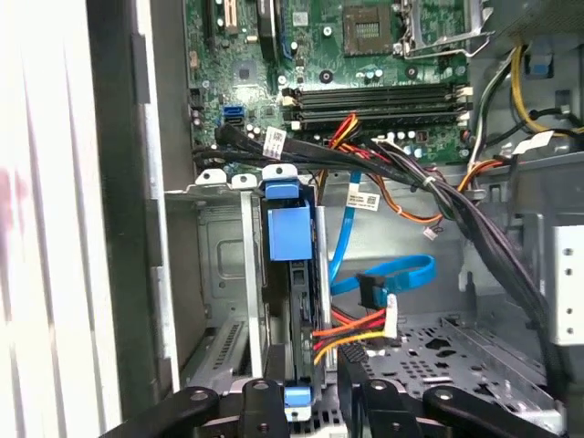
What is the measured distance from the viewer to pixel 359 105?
0.31 meters

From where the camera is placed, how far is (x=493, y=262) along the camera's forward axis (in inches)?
8.54

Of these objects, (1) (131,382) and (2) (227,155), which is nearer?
(1) (131,382)

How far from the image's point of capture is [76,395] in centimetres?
34.8

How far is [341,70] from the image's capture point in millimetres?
315

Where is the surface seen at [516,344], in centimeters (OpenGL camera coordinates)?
(17.1, -9.2, -27.1)

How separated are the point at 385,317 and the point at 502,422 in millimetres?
109

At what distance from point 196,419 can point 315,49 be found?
30.1 centimetres

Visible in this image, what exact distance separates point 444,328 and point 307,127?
0.22 metres

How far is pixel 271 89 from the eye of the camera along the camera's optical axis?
1.034 feet

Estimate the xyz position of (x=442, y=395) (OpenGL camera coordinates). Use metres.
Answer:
(0.045, -0.051, -0.106)

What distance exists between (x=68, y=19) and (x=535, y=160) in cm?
40.3

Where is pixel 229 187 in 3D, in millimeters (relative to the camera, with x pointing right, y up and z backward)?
(-30, 18, -181)

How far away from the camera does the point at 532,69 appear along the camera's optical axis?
324 mm

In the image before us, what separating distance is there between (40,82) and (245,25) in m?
0.20

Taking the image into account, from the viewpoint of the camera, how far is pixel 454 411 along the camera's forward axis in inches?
3.88

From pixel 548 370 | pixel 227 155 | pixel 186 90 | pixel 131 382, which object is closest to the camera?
pixel 131 382

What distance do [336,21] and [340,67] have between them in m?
0.04

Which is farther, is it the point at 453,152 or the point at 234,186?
the point at 453,152

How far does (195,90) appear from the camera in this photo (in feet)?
1.01

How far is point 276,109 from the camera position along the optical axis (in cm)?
31.6

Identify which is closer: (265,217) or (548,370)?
(265,217)

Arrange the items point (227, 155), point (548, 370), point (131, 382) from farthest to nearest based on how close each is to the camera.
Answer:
point (227, 155) → point (548, 370) → point (131, 382)
